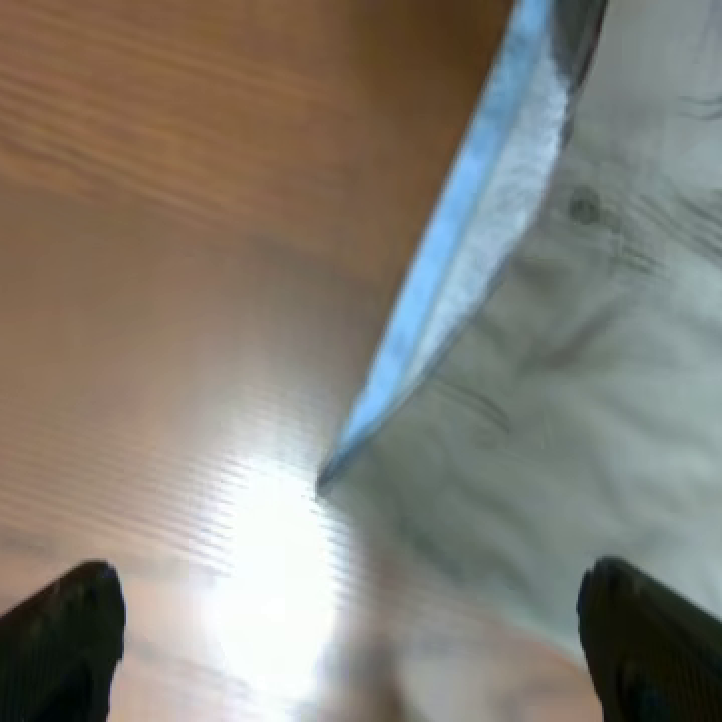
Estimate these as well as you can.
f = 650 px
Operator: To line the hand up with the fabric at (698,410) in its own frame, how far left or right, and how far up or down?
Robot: 18.3 cm right and 10.2 cm down
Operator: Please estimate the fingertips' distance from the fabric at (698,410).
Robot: 30.9 cm
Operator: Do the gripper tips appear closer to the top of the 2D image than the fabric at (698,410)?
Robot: no
